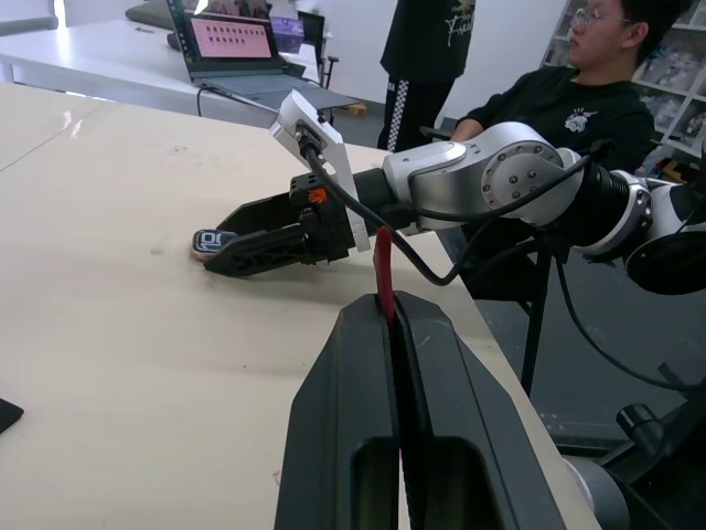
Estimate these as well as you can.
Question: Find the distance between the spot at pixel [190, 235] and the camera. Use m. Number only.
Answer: 0.342

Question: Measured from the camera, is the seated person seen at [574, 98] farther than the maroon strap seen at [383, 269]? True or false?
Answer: True.

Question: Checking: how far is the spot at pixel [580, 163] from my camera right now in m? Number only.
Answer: 0.288

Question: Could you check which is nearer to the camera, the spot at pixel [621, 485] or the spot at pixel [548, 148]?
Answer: spot at pixel [548, 148]

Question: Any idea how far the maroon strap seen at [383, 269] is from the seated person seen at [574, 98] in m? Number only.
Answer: 1.060

